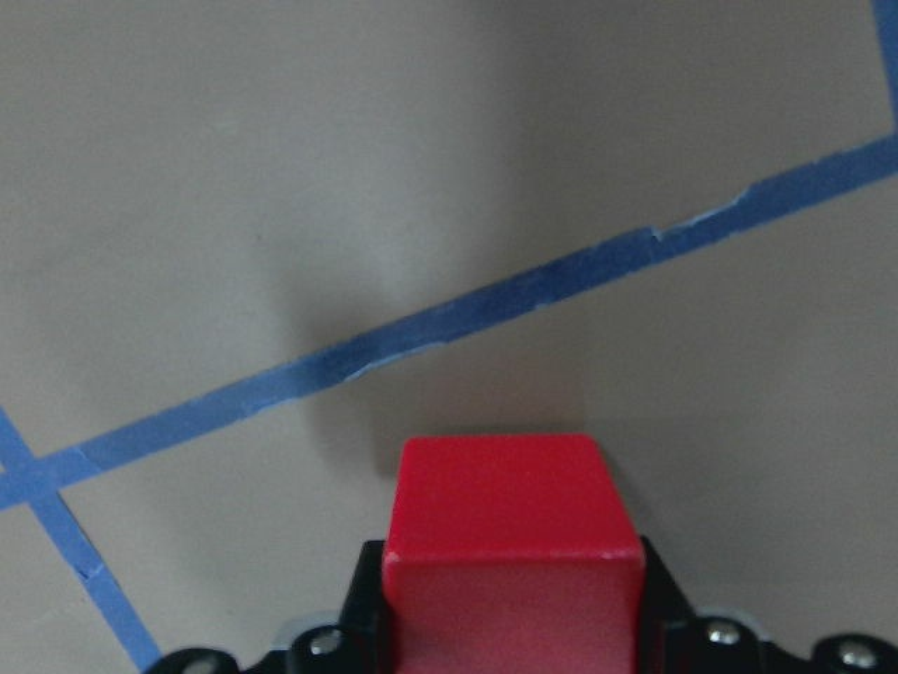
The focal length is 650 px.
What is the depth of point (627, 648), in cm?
12.7
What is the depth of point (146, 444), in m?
0.178
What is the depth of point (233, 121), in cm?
15.2
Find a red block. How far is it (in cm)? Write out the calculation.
Position in the image: (515, 565)
Endpoints: (385, 554), (641, 554)
Size in pixels = 641 - 385 = 256 px
Actual size ≈ 4.9 cm
Distance from the camera = focal length × actual size / size in pixels = 650 × 4.9 / 256 = 12.4 cm
